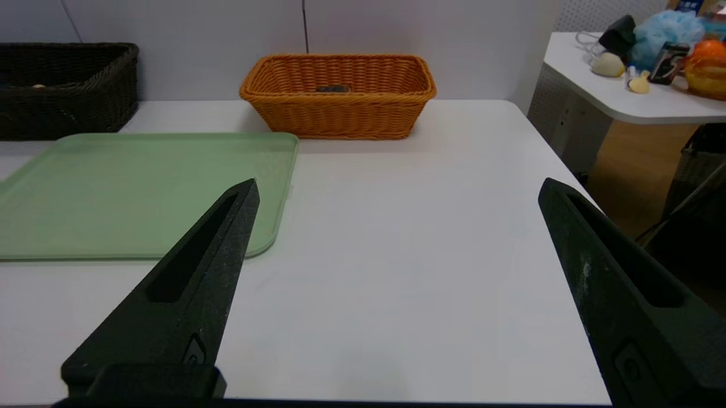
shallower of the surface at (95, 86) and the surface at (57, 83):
surface at (95, 86)
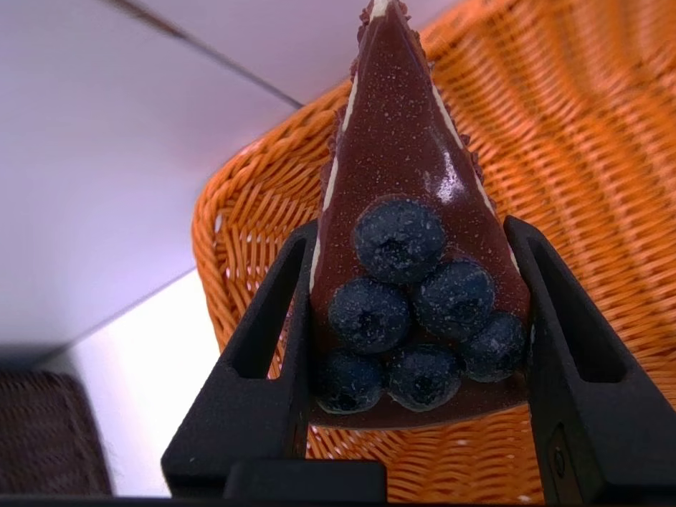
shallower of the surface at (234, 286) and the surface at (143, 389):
surface at (234, 286)
